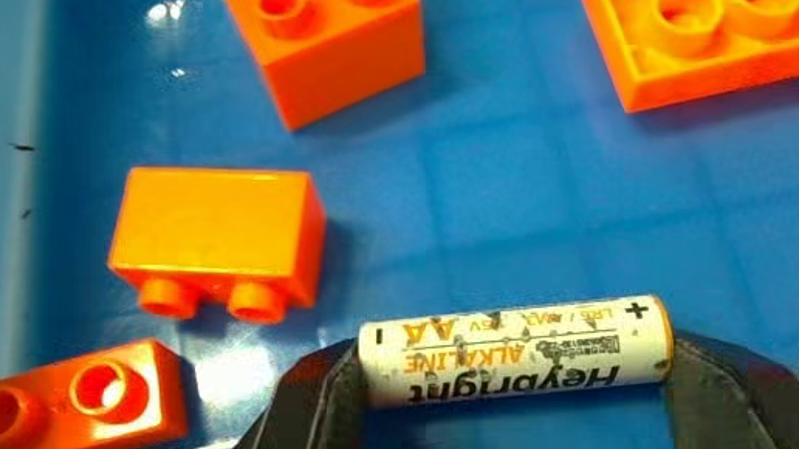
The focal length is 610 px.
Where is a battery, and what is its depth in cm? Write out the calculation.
Position in the image: (613, 341)
Edge pixels: (363, 366), (670, 336)
Span in pixels = sqrt((670 - 363)^2 + (366 - 336)^2) = 308 px
Physical span ≈ 4.9 cm
Depth = focal length * physical span / span in pixels = 610 * 4.9 / 308 = 9.7 cm
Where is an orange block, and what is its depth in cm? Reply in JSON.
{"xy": [327, 13], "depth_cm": 11.2}
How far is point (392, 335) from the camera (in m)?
0.10
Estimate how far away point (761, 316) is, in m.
0.11
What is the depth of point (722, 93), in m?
0.12
